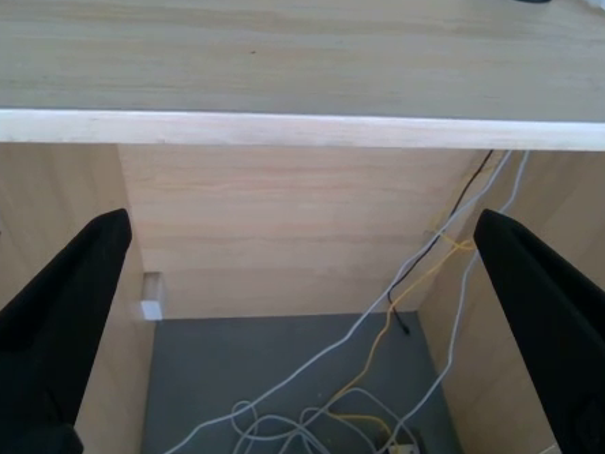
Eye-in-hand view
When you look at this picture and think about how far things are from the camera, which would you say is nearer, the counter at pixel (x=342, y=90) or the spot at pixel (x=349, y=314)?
the counter at pixel (x=342, y=90)
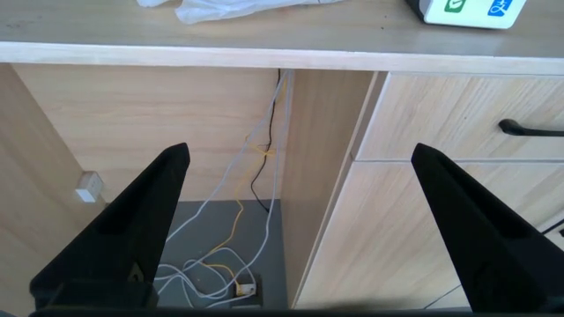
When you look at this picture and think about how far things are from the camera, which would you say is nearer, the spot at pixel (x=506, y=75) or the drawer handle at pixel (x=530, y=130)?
the spot at pixel (x=506, y=75)
